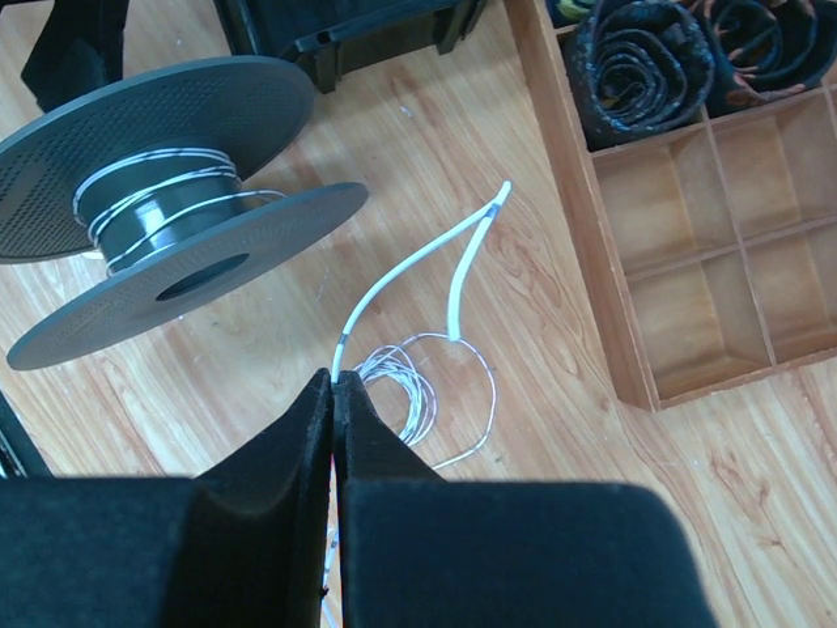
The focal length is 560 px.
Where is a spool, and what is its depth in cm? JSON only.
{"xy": [114, 179], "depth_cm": 24.3}
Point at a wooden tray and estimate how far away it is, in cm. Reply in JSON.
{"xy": [699, 215], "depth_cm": 40.2}
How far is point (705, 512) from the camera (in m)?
0.421
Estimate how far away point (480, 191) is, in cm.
41.1
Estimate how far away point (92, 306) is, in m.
0.232
